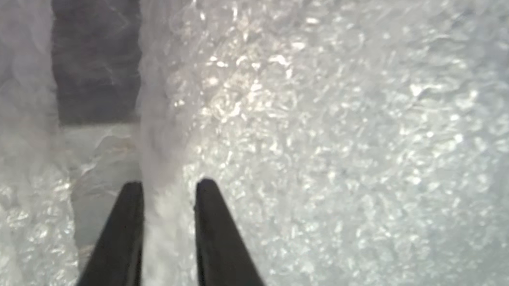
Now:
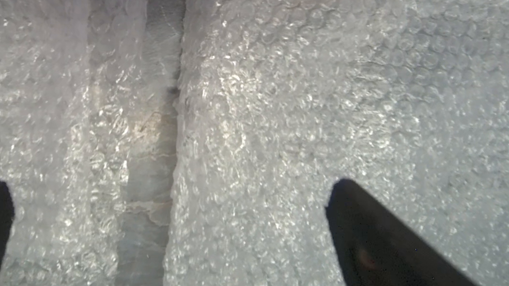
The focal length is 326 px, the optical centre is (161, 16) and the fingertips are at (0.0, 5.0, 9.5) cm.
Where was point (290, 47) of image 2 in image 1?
[321, 35]
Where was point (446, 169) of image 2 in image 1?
out of view
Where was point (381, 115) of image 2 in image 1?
[451, 114]
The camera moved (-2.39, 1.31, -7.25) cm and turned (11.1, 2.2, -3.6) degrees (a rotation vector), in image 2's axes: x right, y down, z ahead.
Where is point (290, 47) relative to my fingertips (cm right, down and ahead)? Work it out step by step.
Match in image 1: (321, 35)
Lens distortion: small
With the camera's turn undone = (321, 35) rotated by (-11.1, -2.2, 3.6) degrees = (307, 109)
Disparity in y = 109 - 47 = 62 px
Pixels from centre = 109 - 16 = 93 px
Depth = (focal length · move down - pixels from centre · move ahead) / disparity = (326 · 1.31 - 93 · (-7.25)) / 62 = (427.06 - (-674.25)) / 62 = 1101.31 / 62 = 17.8 cm
Right of the camera = (x - centre x) · depth / focal length = (290 - 161) · 17.8 / 326 = 7.0 cm
Down from the camera = (y - centre y) · depth / focal length = (47 - 16) · 17.8 / 326 = 1.7 cm
From the fingertips = (right, down, depth) - fingertips = (7.0, 1.7, 17.8) - (0.0, 5.0, 9.5) = (7.0, -3.3, 8.3) cm
Between the fingers? no
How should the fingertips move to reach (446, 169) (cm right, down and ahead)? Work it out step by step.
Match in image 1: out of view, so can't triangulate
Depth by eye ≈ 21.6 cm
Right of the camera ≈ 19.0 cm
Down from the camera ≈ 9.5 cm
From the fingertips = (right, down, depth) - fingertips = (19.0, 9.5, 21.6) - (0.0, 5.0, 9.5) = (19.0, 4.5, 12.1) cm
Between the fingers? no
